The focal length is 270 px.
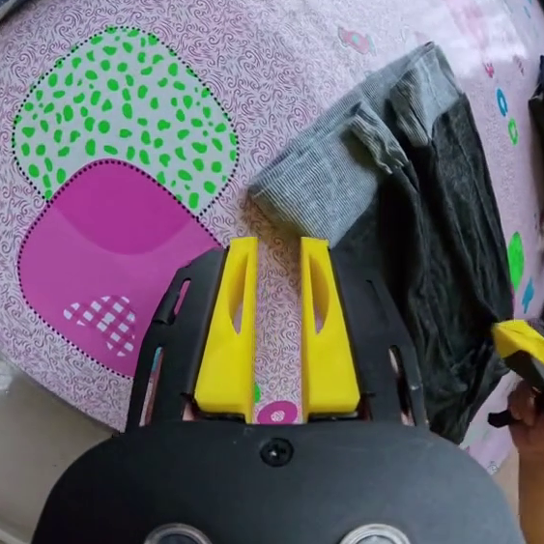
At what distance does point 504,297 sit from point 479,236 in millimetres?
199

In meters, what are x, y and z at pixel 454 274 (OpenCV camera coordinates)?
(0.236, 0.008, 0.305)

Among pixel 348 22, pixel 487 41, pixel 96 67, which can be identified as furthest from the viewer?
pixel 487 41

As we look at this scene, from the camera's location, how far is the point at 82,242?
157mm

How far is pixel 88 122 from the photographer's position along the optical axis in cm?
13.8

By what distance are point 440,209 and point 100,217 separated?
12.32 inches

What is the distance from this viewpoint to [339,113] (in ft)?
0.654

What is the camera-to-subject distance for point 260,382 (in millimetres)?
236

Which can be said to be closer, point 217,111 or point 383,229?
point 217,111

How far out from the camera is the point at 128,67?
0.447 feet

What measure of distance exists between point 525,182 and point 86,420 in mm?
764

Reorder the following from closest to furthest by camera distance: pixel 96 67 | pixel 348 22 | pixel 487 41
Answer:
pixel 96 67 < pixel 348 22 < pixel 487 41

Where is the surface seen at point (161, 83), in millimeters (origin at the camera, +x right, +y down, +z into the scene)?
(-77, -126, 149)

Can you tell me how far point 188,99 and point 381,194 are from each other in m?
0.177

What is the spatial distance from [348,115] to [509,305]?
50.1cm

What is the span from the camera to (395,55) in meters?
0.211

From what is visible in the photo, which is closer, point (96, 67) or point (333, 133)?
point (96, 67)

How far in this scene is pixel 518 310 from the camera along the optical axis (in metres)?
0.497

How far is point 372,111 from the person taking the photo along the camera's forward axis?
0.643ft

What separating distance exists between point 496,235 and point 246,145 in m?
0.398

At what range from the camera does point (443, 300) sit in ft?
1.017

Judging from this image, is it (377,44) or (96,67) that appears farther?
(377,44)

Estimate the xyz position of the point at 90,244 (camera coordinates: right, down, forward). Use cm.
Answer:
(-12.2, -1.5, 16.0)
